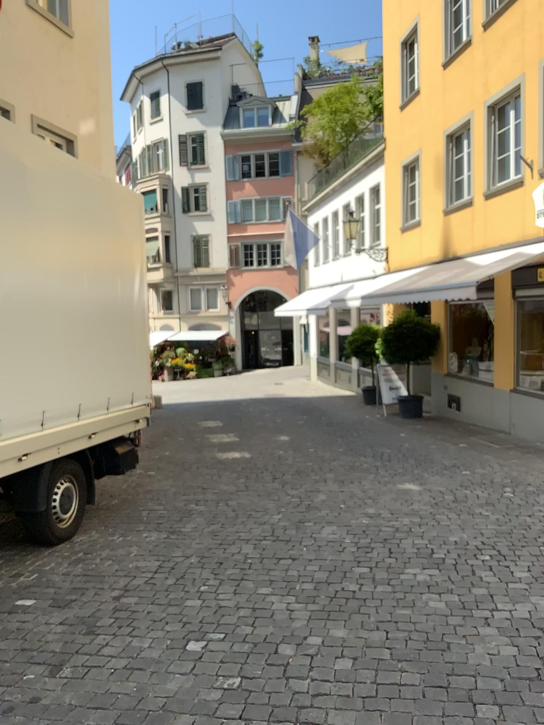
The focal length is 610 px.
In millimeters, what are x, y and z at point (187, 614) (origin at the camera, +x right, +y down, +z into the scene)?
(-483, 1427, 3422)

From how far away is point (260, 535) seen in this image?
4836 millimetres

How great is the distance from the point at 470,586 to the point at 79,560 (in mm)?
2710

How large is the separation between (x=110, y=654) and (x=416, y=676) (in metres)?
1.48

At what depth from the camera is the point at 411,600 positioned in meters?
3.48

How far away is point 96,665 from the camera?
292cm

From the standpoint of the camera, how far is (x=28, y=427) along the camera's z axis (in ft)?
14.3

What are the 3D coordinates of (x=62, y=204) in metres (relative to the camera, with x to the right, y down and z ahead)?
(-1.69, -1.25, 4.89)

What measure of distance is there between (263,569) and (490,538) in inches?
69.5

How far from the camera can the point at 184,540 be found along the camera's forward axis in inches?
189

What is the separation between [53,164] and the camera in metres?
4.76

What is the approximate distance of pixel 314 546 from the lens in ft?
14.8

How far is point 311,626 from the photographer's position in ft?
10.5

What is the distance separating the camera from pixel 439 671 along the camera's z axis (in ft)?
8.87

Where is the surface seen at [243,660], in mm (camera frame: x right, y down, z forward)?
(-139, 1413, 2875)
